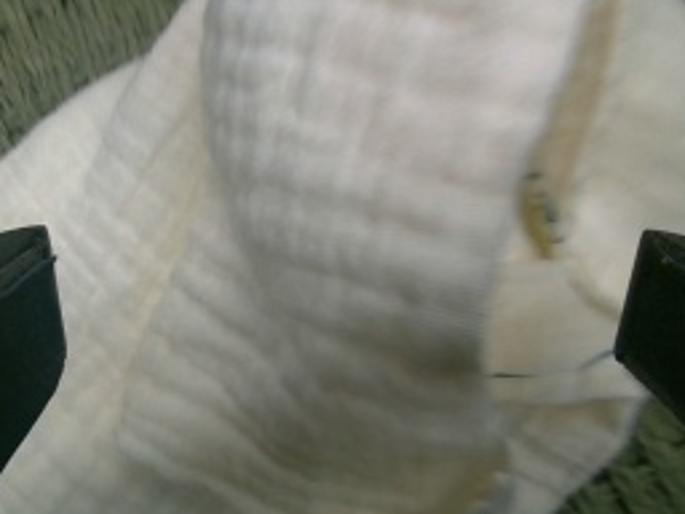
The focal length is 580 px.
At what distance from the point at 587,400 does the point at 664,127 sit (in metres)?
0.07

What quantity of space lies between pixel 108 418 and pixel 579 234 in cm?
13.0

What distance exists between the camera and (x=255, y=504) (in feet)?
0.50

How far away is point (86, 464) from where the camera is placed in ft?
0.47

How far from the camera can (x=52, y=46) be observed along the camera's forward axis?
15.4cm

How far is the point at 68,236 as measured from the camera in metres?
0.15

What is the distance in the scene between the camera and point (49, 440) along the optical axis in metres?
0.15

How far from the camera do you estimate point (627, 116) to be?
0.15 meters

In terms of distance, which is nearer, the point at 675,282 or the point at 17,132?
the point at 675,282

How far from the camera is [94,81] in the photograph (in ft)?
0.50

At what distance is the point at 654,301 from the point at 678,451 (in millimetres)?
82

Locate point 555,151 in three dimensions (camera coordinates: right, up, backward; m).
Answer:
(0.052, 0.026, -0.146)

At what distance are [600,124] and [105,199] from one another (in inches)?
4.98

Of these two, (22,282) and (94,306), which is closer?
(22,282)

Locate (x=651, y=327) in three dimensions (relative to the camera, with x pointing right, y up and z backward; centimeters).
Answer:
(4.6, -1.1, -9.0)

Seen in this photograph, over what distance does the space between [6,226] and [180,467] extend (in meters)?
0.08

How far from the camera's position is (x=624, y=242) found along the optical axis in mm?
149

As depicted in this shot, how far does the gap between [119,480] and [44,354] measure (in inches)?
3.07

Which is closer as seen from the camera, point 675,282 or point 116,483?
point 675,282

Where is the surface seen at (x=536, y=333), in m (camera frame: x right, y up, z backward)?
(0.046, -0.018, -0.140)

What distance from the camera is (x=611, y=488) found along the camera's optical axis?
0.490 ft
